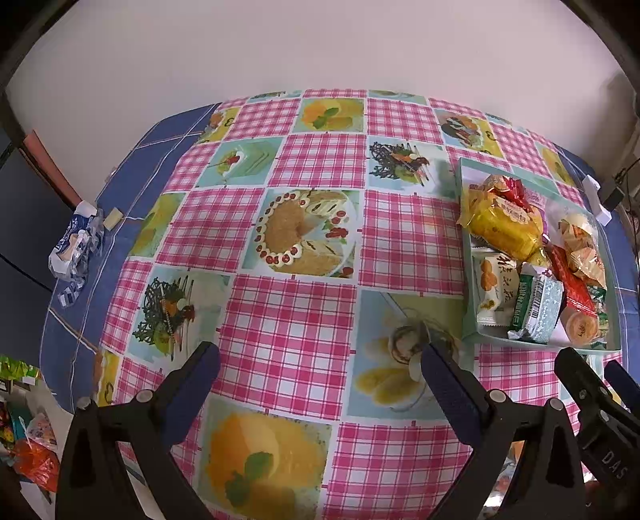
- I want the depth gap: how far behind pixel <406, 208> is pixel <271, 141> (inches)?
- 3.2 in
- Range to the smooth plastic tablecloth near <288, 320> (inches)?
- 8.6 in
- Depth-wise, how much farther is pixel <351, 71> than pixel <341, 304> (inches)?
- 5.5 in
